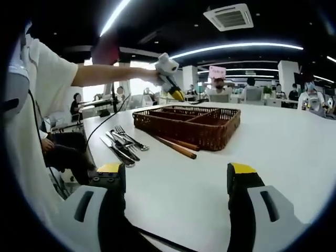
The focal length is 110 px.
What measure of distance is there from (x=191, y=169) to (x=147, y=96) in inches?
172.90

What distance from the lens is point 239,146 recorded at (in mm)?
215

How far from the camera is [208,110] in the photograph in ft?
1.52

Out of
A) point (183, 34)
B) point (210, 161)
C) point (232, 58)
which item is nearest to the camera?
point (210, 161)

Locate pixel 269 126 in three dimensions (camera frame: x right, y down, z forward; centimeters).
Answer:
(37.5, 3.6, 31.4)

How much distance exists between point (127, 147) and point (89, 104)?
2.500 ft

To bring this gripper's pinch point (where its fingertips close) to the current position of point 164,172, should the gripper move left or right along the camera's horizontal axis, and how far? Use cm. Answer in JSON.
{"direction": "left", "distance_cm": 2.6}

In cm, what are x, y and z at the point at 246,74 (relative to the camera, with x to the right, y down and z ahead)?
(330.9, -193.1, 402.5)

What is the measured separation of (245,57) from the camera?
3484 millimetres

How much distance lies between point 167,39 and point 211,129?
4050 mm

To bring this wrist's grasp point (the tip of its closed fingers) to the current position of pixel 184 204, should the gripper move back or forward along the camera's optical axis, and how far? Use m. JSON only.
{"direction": "back", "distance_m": 0.026}

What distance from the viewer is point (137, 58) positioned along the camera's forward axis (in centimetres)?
450.8

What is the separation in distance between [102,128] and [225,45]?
4.06 m

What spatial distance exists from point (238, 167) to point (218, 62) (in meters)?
5.48

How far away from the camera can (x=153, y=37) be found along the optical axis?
298.6cm

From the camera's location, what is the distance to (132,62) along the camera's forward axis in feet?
14.81

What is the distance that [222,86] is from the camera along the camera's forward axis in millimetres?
1915

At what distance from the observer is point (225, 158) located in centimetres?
18.4

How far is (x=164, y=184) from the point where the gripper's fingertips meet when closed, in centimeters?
4.9

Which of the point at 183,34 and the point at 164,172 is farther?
the point at 183,34

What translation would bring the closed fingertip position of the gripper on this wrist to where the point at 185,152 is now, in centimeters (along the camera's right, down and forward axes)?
(1.2, 1.3, 8.1)

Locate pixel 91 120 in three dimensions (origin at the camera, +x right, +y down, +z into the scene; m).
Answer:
(-0.510, 0.025, 0.549)

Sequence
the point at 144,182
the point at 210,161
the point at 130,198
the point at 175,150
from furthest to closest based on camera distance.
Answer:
1. the point at 175,150
2. the point at 210,161
3. the point at 144,182
4. the point at 130,198

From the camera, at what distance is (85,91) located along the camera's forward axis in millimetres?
3192

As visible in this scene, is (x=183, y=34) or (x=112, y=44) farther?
(x=183, y=34)

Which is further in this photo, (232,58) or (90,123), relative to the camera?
(232,58)

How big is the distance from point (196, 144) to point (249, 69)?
539.2 cm
